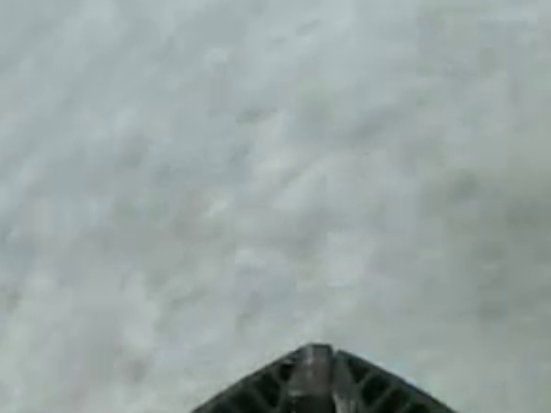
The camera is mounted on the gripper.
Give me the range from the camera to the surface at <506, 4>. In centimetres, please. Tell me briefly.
Somewhere near 16.1 cm.
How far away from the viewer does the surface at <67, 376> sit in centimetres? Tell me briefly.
The depth is 17.2 cm.
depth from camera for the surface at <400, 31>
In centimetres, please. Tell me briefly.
16.2 cm, roughly.
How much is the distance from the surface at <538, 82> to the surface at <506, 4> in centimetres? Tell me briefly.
I get 1.6 cm.
